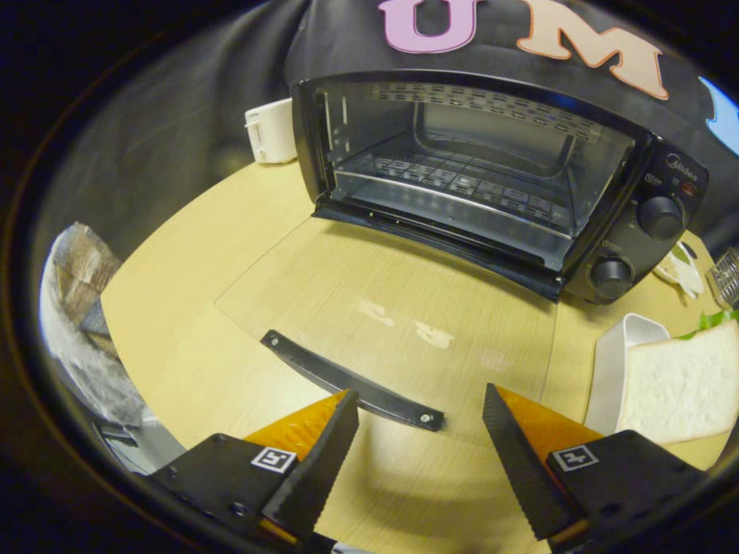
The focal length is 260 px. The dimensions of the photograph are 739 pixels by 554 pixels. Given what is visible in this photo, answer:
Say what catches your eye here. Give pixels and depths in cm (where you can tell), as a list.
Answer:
- white box (272, 131): 41.0 cm
- sandwich (684, 382)
- wire rack (463, 186)
- table (189, 258)
- toaster oven (496, 182)
- white dish (617, 358): 11.9 cm

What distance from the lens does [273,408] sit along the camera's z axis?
18.2cm

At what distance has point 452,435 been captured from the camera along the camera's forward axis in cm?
14.8

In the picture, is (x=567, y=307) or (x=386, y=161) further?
(x=386, y=161)

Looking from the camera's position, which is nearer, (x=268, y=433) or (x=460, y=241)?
(x=268, y=433)

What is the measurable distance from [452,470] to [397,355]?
0.368 feet

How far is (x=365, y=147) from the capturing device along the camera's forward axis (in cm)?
27.7

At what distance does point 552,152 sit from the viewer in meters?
0.287

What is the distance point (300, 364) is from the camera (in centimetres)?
18.9

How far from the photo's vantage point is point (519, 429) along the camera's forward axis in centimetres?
7.8

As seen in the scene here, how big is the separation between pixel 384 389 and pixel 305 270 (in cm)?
15.2

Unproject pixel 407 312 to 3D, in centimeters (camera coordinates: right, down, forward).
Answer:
(3.1, 3.4, 21.8)

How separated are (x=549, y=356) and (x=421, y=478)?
15.2cm

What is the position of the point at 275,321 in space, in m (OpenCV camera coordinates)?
(-0.089, 0.045, 0.233)

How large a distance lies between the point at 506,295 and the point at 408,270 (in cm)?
9.4

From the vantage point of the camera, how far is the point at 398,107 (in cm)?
30.1

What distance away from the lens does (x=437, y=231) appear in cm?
22.9

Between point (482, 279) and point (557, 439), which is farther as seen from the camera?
point (482, 279)
